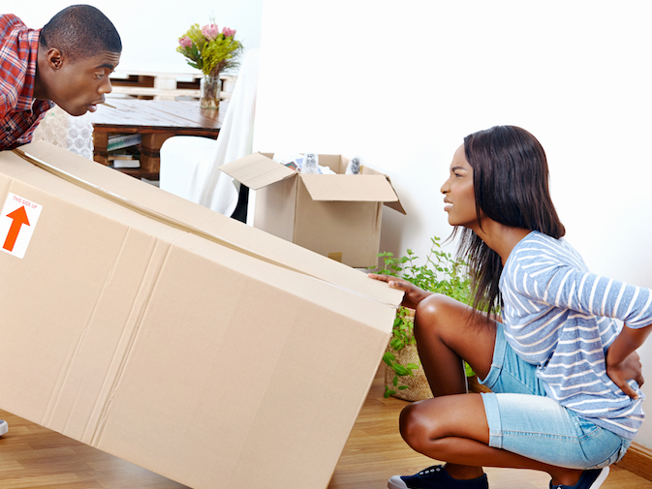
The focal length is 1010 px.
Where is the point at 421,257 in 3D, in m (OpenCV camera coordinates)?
(0.27, 0.04, 2.83)

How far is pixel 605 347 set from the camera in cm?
176

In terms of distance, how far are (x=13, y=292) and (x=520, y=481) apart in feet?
3.53

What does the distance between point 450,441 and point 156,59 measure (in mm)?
7299

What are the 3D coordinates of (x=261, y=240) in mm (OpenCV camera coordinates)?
(-121, -7, 1876)

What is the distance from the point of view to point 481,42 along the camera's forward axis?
102 inches

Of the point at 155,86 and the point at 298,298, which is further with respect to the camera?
the point at 155,86

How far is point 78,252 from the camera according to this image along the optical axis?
1.59 meters

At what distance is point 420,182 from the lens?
2.82 meters

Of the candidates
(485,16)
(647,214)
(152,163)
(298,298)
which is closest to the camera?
(298,298)

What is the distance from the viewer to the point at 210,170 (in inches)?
143

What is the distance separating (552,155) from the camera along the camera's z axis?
7.78ft

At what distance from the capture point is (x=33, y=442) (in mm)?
2004

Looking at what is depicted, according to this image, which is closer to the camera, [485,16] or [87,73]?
[87,73]

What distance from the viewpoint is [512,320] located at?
175 cm

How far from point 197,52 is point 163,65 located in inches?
121

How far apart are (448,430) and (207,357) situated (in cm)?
45

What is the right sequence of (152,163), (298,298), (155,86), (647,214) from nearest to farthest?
(298,298), (647,214), (152,163), (155,86)

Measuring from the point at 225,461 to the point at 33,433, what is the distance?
1.96ft

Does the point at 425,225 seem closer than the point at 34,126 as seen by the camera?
No

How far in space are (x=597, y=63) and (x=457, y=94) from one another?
0.49m

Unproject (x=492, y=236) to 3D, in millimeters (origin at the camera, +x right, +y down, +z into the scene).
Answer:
(289, -13, 1763)

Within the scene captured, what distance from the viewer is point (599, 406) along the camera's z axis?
171cm
